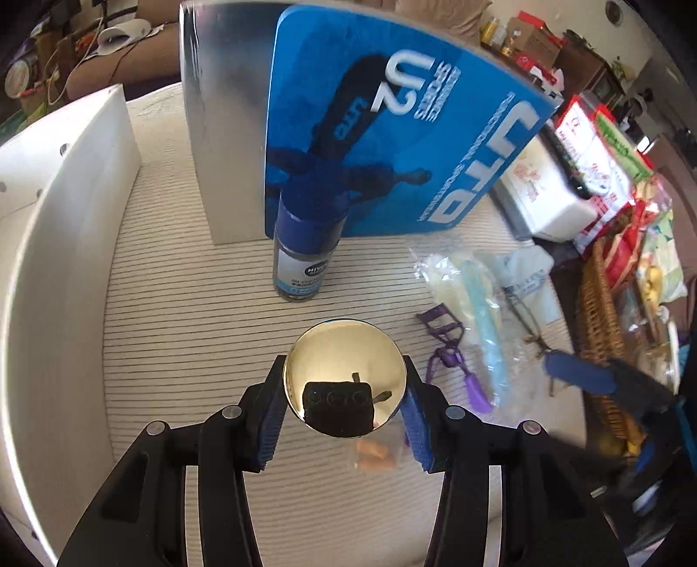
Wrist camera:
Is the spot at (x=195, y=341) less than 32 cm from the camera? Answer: Yes.
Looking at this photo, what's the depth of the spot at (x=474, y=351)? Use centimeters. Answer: It's about 18.6 cm away.
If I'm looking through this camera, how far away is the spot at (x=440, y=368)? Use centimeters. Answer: About 19.6 cm from the camera.
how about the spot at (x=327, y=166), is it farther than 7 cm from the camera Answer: Yes.
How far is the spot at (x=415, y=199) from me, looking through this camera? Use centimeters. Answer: Approximately 19.5 cm.
